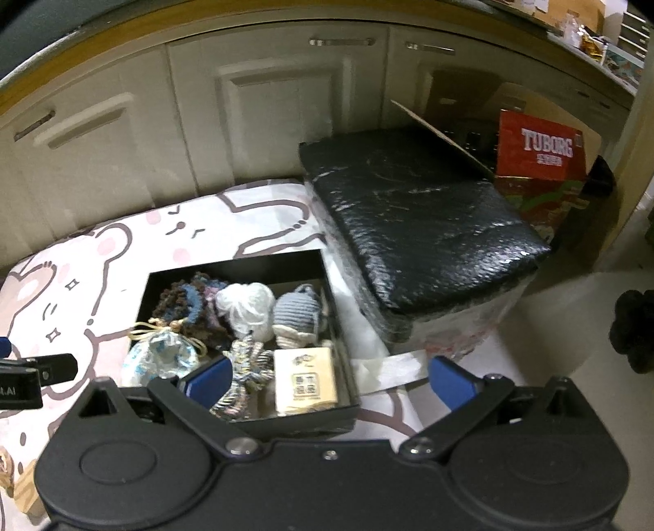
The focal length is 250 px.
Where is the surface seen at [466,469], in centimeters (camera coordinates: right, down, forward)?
(3.1, 4.3, 4.1)

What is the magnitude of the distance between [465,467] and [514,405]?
4.5 cm

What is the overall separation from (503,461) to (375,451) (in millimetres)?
33

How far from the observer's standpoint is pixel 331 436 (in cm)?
19.4

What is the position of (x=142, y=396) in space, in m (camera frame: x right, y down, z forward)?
(-0.067, 0.042, 0.069)

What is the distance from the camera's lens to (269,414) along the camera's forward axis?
20.0cm

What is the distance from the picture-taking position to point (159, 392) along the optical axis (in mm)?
70

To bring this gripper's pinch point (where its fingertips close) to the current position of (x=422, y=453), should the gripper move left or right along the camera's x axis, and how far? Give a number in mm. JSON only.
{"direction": "right", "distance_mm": 21}

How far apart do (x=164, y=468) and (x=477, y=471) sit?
2.80 inches

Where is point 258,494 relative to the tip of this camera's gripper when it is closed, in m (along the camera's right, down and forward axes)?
(-0.016, 0.007, -0.091)

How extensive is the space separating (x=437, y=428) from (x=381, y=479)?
0.024 m

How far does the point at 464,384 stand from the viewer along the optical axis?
0.086 m

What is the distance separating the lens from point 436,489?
0.126ft

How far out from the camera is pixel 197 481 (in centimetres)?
3.8

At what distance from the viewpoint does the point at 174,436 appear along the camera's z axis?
0.050 metres

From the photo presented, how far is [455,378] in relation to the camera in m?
0.093

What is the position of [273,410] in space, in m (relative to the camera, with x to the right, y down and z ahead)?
(-0.049, 0.114, 0.202)

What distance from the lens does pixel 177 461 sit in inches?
1.66

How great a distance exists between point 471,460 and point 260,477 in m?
0.048

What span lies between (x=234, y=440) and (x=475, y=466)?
0.060 metres

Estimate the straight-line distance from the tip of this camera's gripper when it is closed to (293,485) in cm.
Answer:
8.8
